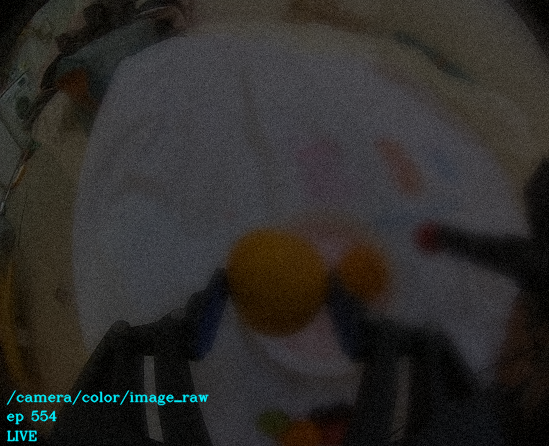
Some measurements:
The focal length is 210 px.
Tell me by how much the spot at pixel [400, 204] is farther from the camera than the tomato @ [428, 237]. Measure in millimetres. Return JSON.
{"answer_mm": 143}
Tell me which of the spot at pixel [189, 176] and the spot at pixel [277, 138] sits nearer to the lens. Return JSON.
{"answer": "spot at pixel [189, 176]"}
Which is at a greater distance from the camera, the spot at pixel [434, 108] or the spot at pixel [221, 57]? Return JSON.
{"answer": "spot at pixel [434, 108]"}
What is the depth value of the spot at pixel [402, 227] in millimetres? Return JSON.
{"answer_mm": 272}
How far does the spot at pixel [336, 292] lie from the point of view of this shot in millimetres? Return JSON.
{"answer_mm": 96}
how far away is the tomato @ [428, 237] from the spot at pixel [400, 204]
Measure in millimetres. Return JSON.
{"answer_mm": 161}
